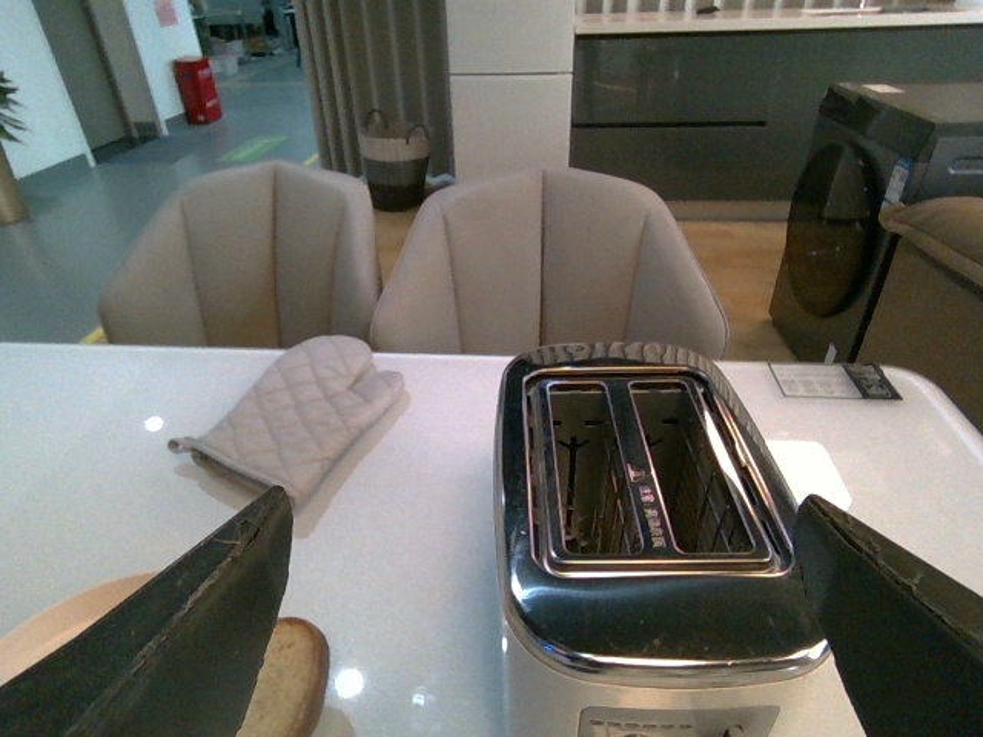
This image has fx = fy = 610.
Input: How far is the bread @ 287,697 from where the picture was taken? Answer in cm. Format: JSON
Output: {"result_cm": 36.1}
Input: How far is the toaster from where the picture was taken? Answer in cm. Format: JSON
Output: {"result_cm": 25.9}
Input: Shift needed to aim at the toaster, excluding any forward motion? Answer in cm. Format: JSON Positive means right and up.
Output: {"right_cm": 6.2, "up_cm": -14.7}
